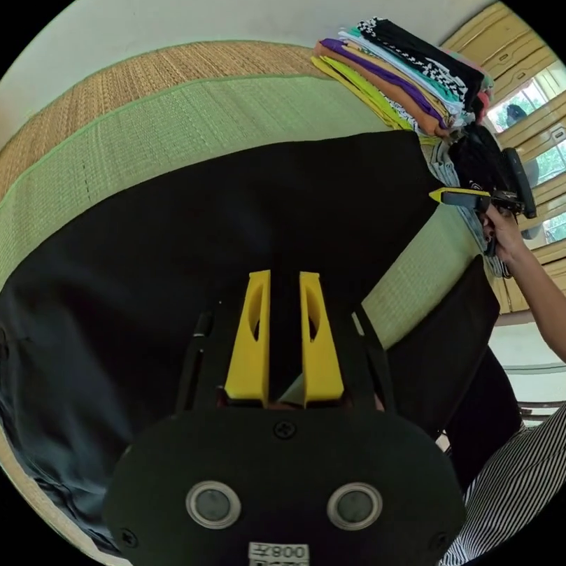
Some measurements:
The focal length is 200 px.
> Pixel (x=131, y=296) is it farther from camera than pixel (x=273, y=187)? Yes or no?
No
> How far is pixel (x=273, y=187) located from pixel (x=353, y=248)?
0.161 m
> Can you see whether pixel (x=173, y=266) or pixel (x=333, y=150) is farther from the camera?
Pixel (x=333, y=150)
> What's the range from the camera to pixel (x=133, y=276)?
0.203 m
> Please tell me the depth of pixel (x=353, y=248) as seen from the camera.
0.307 m
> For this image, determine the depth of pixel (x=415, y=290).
0.353 m
